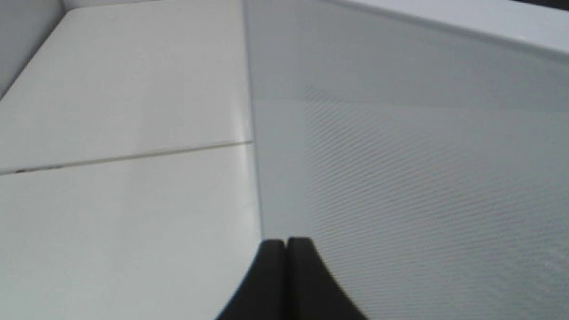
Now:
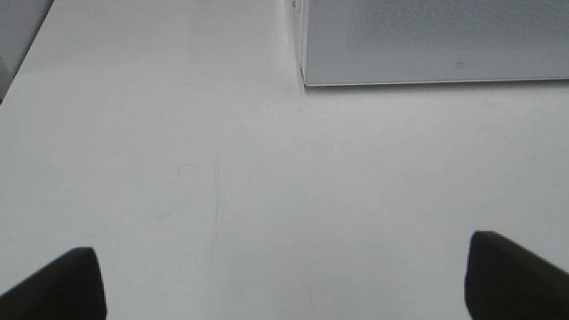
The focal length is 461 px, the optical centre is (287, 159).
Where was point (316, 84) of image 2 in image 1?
hidden
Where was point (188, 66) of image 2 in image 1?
[111, 281]
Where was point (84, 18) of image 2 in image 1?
out of view
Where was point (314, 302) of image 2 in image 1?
out of view
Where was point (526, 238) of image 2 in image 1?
out of view
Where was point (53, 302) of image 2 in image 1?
on the gripper
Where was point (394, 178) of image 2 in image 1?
out of view
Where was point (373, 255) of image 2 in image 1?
out of view
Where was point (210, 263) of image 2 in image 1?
out of view
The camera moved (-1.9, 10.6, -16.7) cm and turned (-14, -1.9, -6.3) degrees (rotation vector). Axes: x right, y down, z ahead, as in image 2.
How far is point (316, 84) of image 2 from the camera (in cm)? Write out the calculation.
In image 1: hidden, so can't triangulate
Depth ≈ 53.5 cm
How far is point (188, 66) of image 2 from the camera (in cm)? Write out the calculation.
In image 1: (111, 281)
Lens distortion: small
Corrected for the turn = (111, 281) rotated by (14, 1.9, 6.3) degrees = (127, 147)
Disparity in y = 147 − 66 = 81 px
Pixels from centre = 147 − 159 = -12 px
Depth = (focal length × move down − pixels from centre × move ahead) / disparity = (461 × 10.6 − (-12) × (-16.7)) / 81 = (4886.6 − 200.4) / 81 = 4686.2 / 81 = 57.9 cm
